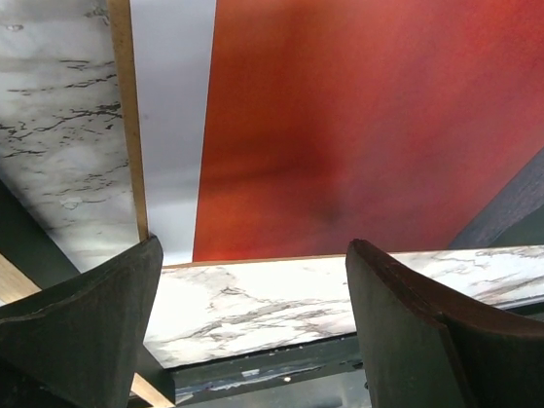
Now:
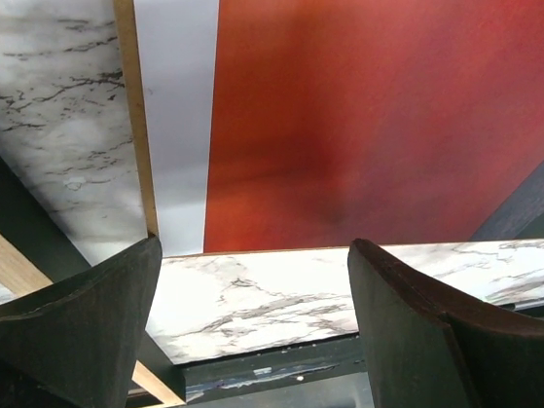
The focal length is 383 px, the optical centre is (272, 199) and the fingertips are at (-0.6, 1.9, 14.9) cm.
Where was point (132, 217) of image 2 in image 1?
[126, 233]
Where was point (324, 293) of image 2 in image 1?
[310, 299]
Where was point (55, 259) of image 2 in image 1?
[51, 274]
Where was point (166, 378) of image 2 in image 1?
[156, 381]
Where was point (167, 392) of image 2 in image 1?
[157, 396]
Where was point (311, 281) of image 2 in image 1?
[298, 288]
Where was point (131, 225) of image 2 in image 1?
[125, 239]
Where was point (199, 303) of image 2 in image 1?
[190, 310]
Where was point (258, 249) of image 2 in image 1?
[246, 260]
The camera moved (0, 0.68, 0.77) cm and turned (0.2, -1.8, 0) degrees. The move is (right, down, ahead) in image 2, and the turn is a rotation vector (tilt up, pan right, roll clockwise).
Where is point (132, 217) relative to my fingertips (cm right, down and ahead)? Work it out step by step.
Match in image 1: (126, 233)
Lens distortion: small
With the camera's turn undone = (126, 233) rotated by (-0.2, 1.8, 0) degrees = (140, 234)
Disparity in y = 234 - 217 = 17 px
Pixels from centre = 234 - 199 = 35 px
Depth = (focal length × move down - pixels from centre × move ahead) / disparity = (383 × 0.68 - 35 × 0.77) / 17 = (260.44 - 26.95) / 17 = 233.49 / 17 = 13.7 cm
Right of the camera = (x - centre x) × depth / focal length = (132 - 272) × 13.7 / 383 = -5.0 cm
Down from the camera = (y - centre y) × depth / focal length = (217 - 199) × 13.7 / 383 = 0.6 cm
Offset = (right, down, depth) - fingertips = (-5.0, 0.6, 13.7) - (-0.6, 1.9, 14.9) = (-4.4, -1.3, -1.2) cm
Would closing now pinch that exact spot? maybe
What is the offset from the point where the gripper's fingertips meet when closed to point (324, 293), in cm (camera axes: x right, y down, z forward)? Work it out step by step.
Match in image 1: (310, 299)
Lens distortion: small
With the camera's turn undone = (310, 299) rotated by (-0.2, 1.8, 0) degrees = (322, 301)
Disparity in y = 301 - 293 = 8 px, too small to triangulate
Estimated depth ≈ 22.7 cm
Right of the camera = (x - centre x) × depth / focal length = (324 - 272) × 22.7 / 383 = 3.1 cm
Down from the camera = (y - centre y) × depth / focal length = (293 - 199) × 22.7 / 383 = 5.6 cm
Offset = (right, down, depth) - fingertips = (3.1, 5.6, 22.7) - (-0.6, 1.9, 14.9) = (3.7, 3.7, 7.8) cm
Would closing now pinch that exact spot? no
